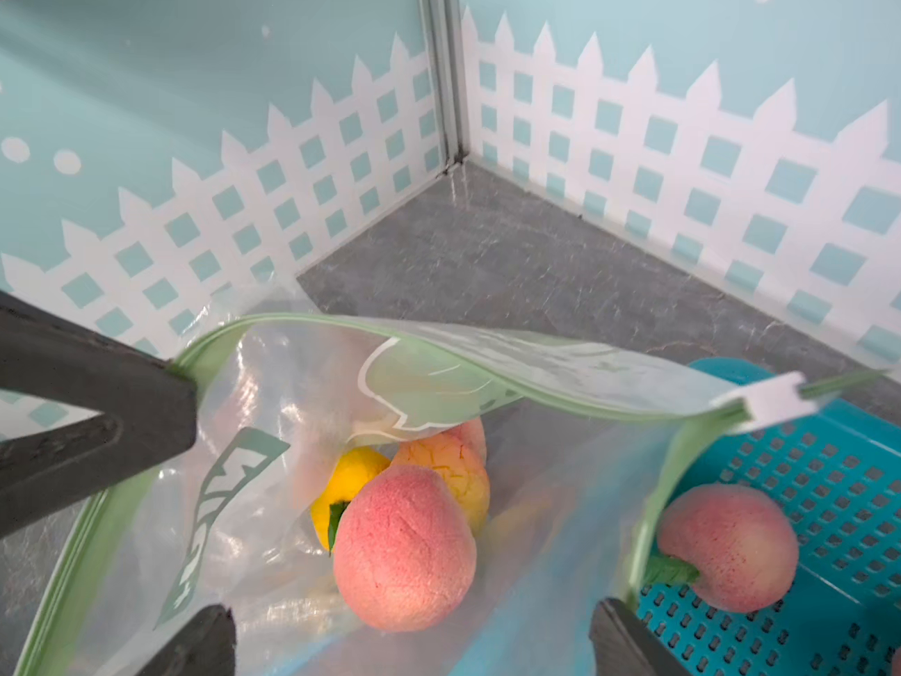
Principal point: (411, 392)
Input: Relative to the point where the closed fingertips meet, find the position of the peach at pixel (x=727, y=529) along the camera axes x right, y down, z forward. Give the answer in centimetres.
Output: 18.5, 3.1, 17.7
